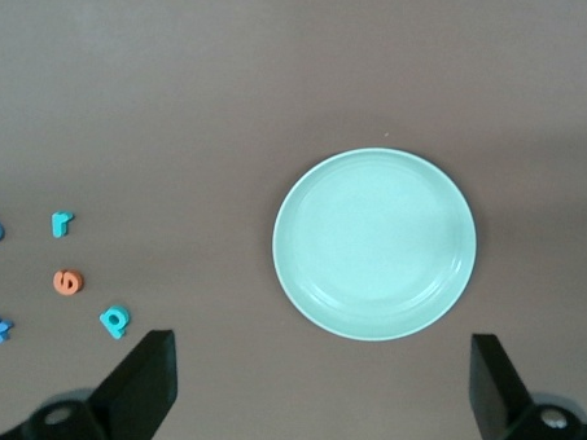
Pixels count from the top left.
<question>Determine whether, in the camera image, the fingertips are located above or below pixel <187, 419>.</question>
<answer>Above</answer>
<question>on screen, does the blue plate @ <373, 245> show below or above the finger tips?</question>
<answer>Above</answer>
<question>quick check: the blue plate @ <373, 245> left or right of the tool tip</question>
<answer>Right</answer>
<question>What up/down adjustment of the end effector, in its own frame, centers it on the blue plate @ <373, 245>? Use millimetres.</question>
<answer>Down: 64 mm</answer>
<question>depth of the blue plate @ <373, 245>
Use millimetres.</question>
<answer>509 mm</answer>
